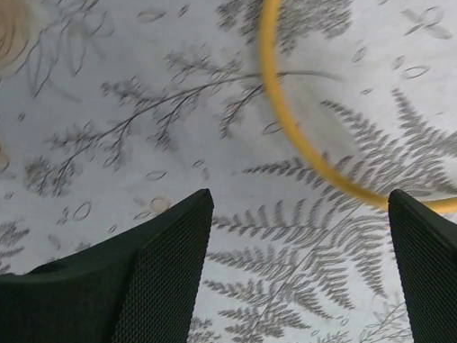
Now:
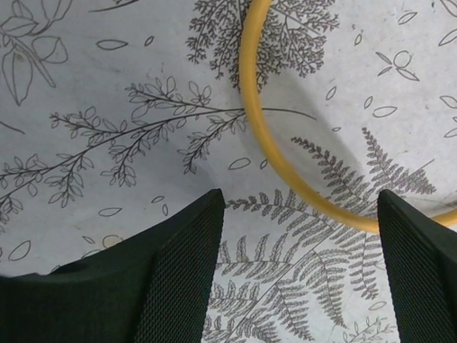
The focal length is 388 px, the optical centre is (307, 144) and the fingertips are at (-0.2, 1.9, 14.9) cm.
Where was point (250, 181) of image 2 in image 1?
[284, 146]
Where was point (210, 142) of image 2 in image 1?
[243, 107]
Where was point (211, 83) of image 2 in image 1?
[242, 49]
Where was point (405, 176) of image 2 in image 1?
[441, 139]
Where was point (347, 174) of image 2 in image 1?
[380, 137]
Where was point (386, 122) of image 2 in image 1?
[418, 83]
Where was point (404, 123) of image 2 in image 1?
[437, 84]
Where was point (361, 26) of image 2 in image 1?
out of view
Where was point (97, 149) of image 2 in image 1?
[142, 116]
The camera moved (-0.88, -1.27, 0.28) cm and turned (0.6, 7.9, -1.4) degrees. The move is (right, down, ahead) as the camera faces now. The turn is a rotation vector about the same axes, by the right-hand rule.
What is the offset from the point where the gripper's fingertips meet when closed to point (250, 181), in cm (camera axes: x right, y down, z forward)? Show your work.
In image 1: (284, 146)
Lens distortion: small
With the camera's turn undone = (284, 146) rotated by (-0.6, -7.9, 1.4) degrees = (229, 149)
Shift in y = 149 - 181 = -32 px
Pixels from centre = 149 - 144 = 5 px
Depth = (focal length · move down - pixels from centre · move ahead) / shift = (388 · (-1.27) - 5 · 0.28) / (-32) = (-492.76 - 1.4) / (-32) = -494.16 / (-32) = 15.4 cm
Right of the camera = (x - centre x) · depth / focal length = (250 - 307) · 15.4 / 388 = -2.3 cm
Down from the camera = (y - centre y) · depth / focal length = (181 - 144) · 15.4 / 388 = 1.5 cm
From the fingertips = (right, down, depth) - fingertips = (-2.3, 1.5, 15.4) - (-0.2, 1.9, 14.9) = (-2.1, -0.4, 0.5) cm
Between the fingers? maybe
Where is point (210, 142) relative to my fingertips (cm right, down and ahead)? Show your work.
In image 1: (243, 107)
Lens distortion: small
With the camera's turn undone = (243, 107) rotated by (-0.6, -7.9, 1.4) degrees = (187, 108)
Shift in y = 108 - 142 = -34 px
Pixels from centre = 108 - 144 = -36 px
Depth = (focal length · move down - pixels from centre · move ahead) / shift = (388 · (-1.27) - (-36) · 0.28) / (-34) = (-492.76 - (-10.08)) / (-34) = -482.68 / (-34) = 14.2 cm
Right of the camera = (x - centre x) · depth / focal length = (210 - 307) · 14.2 / 388 = -3.5 cm
Down from the camera = (y - centre y) · depth / focal length = (142 - 144) · 14.2 / 388 = -0.1 cm
From the fingertips = (right, down, depth) - fingertips = (-3.5, -0.1, 14.2) - (-0.2, 1.9, 14.9) = (-3.3, -2.0, -0.7) cm
Between the fingers? maybe
